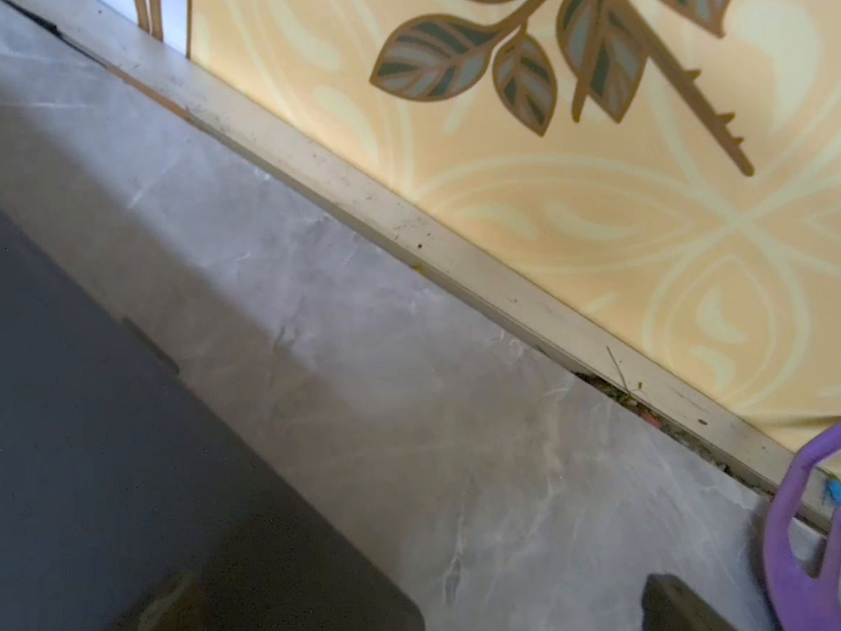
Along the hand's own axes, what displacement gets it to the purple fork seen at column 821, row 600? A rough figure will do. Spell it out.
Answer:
one hundred sixty-five millimetres right, ninety millimetres down, sixty-five millimetres forward
